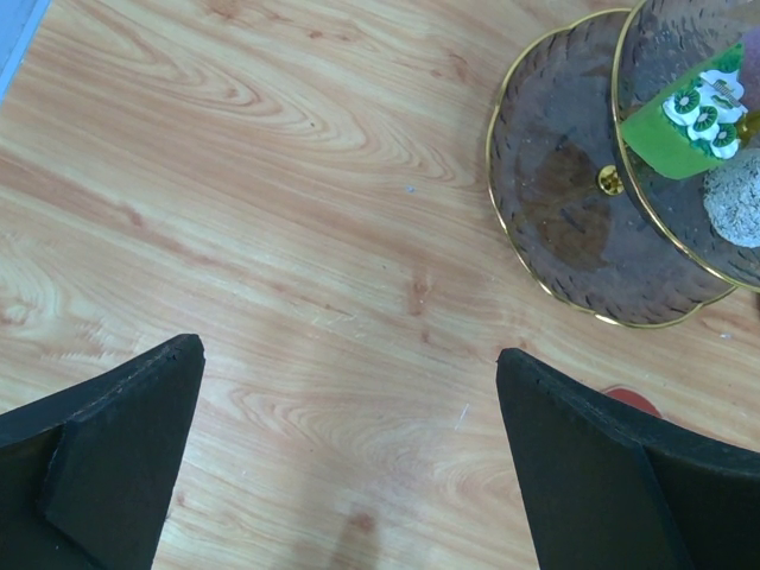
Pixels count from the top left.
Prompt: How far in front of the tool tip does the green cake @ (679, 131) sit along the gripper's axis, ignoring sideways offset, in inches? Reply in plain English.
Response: 5.9 in ahead.

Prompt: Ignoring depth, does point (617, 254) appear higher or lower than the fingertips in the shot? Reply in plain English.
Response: In the shot, point (617, 254) appears higher than the fingertips.

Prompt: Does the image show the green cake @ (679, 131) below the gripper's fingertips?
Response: No.

